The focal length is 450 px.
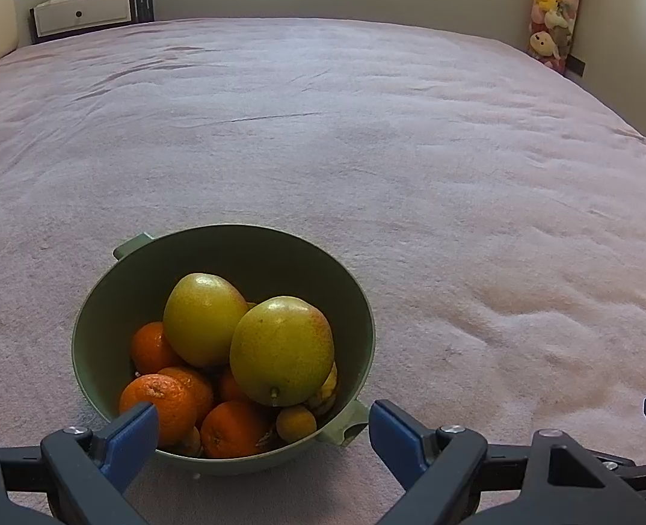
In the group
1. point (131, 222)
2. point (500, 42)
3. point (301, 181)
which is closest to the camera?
point (131, 222)

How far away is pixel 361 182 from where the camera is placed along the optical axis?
1.834 ft

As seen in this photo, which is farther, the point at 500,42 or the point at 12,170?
the point at 500,42

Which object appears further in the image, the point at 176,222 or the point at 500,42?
the point at 500,42

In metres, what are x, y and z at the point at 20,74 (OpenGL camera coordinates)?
(-0.829, 0.563, -0.984)

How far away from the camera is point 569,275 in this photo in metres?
0.454

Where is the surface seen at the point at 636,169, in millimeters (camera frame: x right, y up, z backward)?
(648, 202, -744)

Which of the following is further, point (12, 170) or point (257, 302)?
point (12, 170)

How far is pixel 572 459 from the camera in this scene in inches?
3.18

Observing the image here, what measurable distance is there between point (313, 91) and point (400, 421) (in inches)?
30.90

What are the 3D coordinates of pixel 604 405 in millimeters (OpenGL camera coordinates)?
(257, -119, -330)

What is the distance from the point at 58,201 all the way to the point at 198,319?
1.150 ft

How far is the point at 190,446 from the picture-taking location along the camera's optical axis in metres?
0.254

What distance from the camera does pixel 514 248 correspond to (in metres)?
0.480

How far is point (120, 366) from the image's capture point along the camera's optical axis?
0.301m

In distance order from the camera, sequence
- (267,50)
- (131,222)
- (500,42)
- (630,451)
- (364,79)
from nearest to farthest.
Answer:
(630,451), (131,222), (364,79), (267,50), (500,42)

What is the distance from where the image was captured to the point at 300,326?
256 mm

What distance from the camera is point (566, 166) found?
2.227 feet

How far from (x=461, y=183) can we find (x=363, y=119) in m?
0.222

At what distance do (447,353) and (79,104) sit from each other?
0.804 metres

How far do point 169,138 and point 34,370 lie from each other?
42.9 cm

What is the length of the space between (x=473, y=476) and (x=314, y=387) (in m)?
0.176

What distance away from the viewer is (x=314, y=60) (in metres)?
0.985
